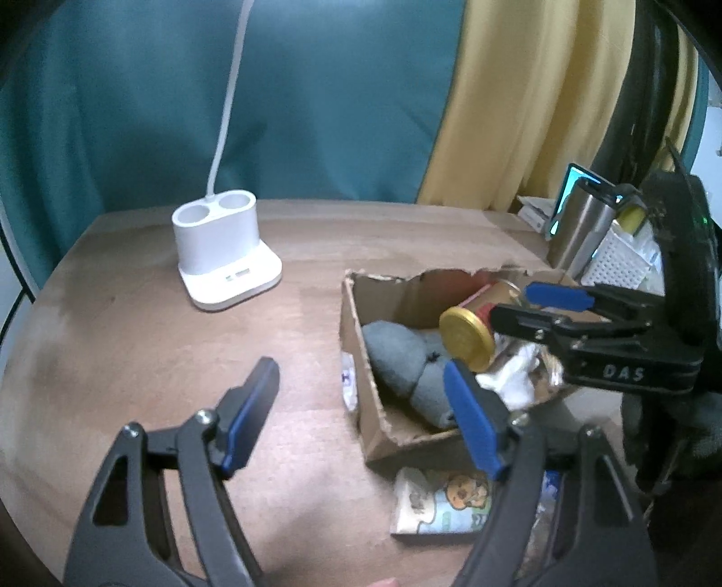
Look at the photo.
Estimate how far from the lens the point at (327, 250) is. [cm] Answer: ~32.9cm.
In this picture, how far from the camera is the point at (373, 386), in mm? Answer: ~131mm.
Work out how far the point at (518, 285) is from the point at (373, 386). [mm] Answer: ~192mm.
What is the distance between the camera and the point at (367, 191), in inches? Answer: ~17.3in.
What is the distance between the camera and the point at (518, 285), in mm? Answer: ~240mm.
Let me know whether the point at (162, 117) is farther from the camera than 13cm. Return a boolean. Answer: True
